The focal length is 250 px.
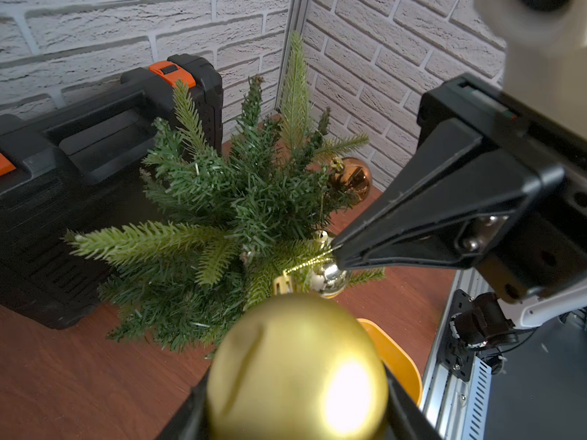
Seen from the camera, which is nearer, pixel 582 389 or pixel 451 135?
pixel 451 135

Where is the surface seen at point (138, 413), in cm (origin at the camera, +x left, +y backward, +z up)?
(22.6, -35.8, -26.5)

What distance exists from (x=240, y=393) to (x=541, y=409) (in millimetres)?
787

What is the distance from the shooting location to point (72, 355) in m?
0.376

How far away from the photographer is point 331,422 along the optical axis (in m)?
0.060

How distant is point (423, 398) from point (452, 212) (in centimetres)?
52.6

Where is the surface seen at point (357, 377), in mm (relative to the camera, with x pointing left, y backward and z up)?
(-18, -66, -40)

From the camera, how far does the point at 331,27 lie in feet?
2.218

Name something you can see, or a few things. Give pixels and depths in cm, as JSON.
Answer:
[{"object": "black case", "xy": [47, 171], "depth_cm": 23.9}]

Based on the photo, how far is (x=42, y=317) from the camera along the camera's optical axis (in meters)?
0.328

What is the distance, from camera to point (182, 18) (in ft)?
1.606

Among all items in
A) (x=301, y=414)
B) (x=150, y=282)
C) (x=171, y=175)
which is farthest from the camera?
(x=150, y=282)

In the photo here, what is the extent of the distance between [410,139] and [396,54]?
0.208 meters

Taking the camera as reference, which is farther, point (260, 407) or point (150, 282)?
point (150, 282)

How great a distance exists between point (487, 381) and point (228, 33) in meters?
0.927

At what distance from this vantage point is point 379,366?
73 millimetres

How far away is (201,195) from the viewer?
0.189 m

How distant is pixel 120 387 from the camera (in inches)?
14.56
